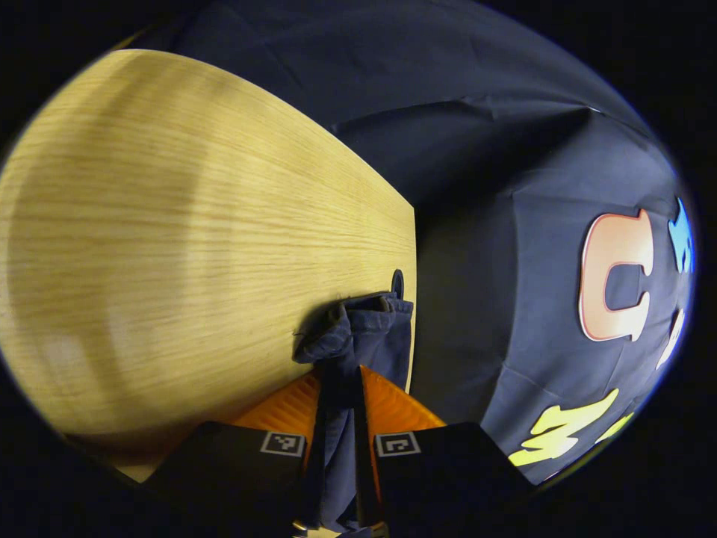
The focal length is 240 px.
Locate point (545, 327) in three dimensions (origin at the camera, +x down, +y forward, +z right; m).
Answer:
(0.114, 0.314, 0.332)

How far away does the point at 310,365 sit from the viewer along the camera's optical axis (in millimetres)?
124

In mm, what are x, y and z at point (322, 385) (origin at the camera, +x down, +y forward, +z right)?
(67, 108, -18)

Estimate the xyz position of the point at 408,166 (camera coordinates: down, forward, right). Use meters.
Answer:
(-0.230, 0.426, 0.100)

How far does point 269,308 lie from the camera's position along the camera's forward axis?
9.4 centimetres

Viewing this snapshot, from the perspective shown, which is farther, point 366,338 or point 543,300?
point 543,300

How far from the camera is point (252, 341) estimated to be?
85 millimetres

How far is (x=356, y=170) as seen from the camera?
17.1cm

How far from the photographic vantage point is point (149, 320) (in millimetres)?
47

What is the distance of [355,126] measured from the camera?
1.376 feet

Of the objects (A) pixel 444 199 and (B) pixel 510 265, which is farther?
(A) pixel 444 199

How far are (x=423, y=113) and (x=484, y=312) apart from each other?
0.43 meters

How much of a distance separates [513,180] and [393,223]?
267 mm

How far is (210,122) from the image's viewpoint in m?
0.06

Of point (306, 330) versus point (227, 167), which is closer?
point (227, 167)

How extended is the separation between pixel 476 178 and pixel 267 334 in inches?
16.88

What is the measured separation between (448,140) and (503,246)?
0.25m

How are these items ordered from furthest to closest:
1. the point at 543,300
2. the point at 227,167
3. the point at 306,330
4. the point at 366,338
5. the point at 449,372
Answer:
1. the point at 449,372
2. the point at 543,300
3. the point at 366,338
4. the point at 306,330
5. the point at 227,167

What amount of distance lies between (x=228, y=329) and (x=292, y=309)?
0.125ft

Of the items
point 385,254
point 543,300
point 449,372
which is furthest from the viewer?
point 449,372

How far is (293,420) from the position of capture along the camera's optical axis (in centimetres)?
7.3

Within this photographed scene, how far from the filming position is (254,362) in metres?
0.09

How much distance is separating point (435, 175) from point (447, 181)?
26mm
